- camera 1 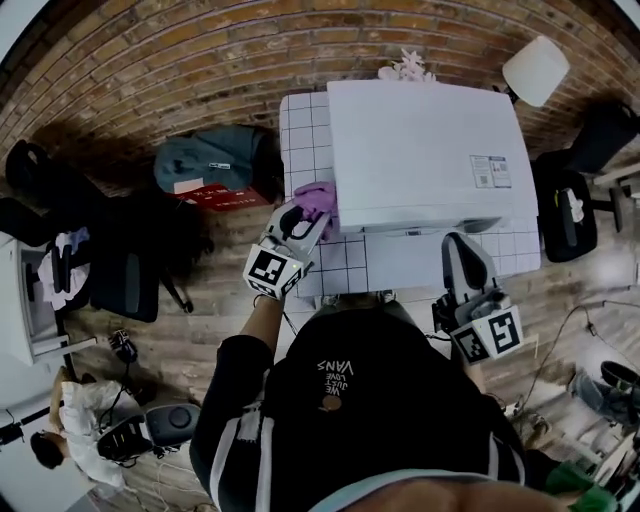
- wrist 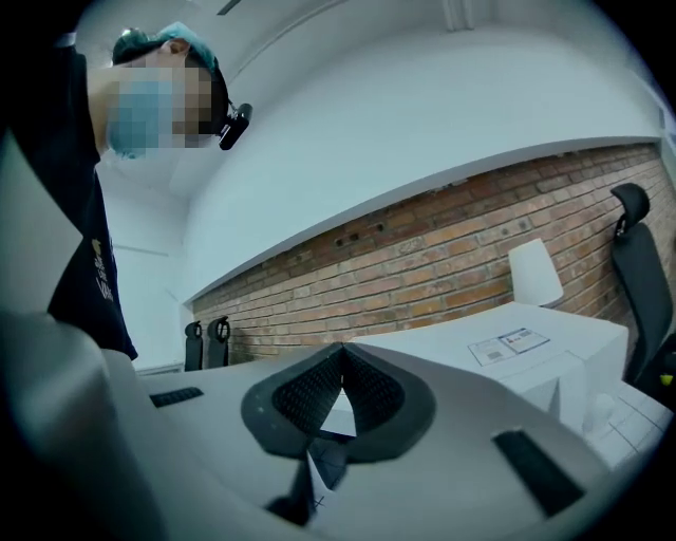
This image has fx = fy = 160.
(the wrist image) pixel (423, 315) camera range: 530 millimetres
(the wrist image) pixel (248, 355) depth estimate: 973 millimetres
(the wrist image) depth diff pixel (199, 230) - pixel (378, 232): 746 millimetres
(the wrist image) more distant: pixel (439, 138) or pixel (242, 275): pixel (242, 275)
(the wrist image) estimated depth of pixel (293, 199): 703 millimetres
